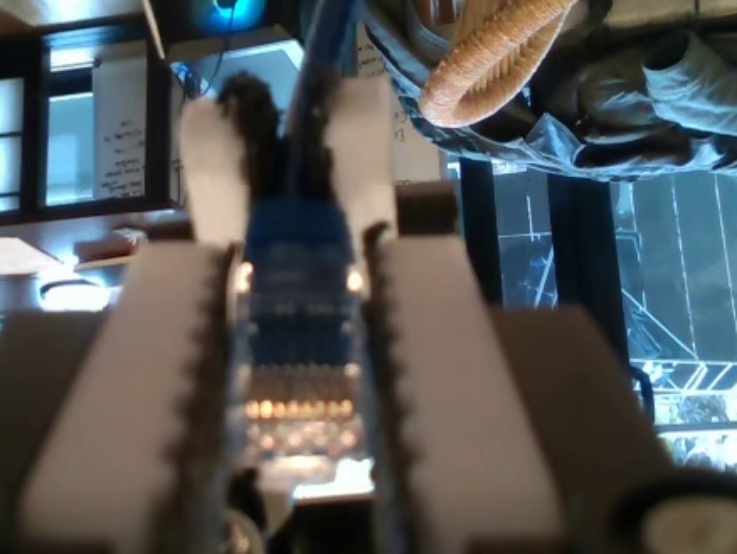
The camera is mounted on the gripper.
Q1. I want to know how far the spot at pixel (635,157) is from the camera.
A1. 5.9 feet

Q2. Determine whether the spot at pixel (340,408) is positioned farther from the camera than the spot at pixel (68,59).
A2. No

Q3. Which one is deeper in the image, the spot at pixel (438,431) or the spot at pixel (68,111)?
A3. The spot at pixel (68,111)

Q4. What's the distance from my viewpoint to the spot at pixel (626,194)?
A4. 9.4 feet

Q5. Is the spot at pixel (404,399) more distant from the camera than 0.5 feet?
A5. No

